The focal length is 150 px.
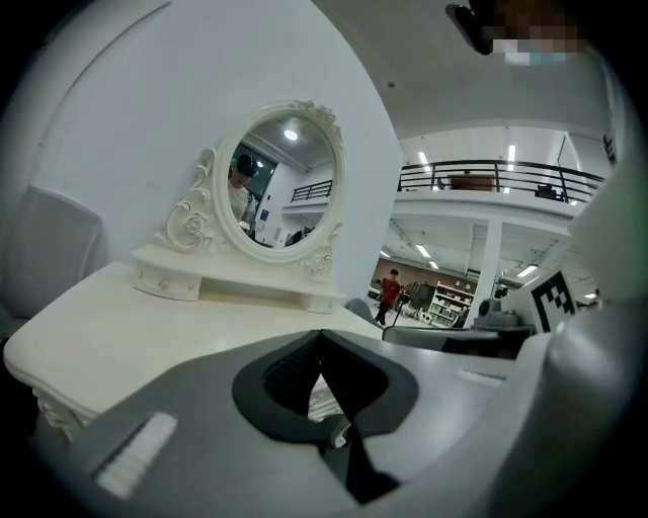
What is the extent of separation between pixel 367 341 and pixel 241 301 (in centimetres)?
46.2

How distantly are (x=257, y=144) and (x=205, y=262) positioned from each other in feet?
1.451

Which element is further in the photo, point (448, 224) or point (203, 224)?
point (448, 224)

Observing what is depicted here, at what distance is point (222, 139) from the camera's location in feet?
1.148

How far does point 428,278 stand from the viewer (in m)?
5.389

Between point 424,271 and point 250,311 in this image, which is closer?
point 250,311

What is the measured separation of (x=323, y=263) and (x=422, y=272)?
625.4 cm

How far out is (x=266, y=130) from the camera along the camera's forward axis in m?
0.450

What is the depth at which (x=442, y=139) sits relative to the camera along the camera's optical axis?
9.052 feet

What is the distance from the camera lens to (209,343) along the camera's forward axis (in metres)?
0.227

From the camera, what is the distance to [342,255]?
79.0 cm

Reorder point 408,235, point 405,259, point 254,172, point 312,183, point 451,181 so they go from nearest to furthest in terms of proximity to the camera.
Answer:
1. point 254,172
2. point 312,183
3. point 451,181
4. point 408,235
5. point 405,259

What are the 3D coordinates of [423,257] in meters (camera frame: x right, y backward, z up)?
(3.710, -4.927, -0.027)

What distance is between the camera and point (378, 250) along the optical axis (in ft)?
3.482

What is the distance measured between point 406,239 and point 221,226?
5.251 meters

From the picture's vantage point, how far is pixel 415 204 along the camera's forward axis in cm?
297.5

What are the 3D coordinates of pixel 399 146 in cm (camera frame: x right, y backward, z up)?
(68.2, -107.6, 96.9)

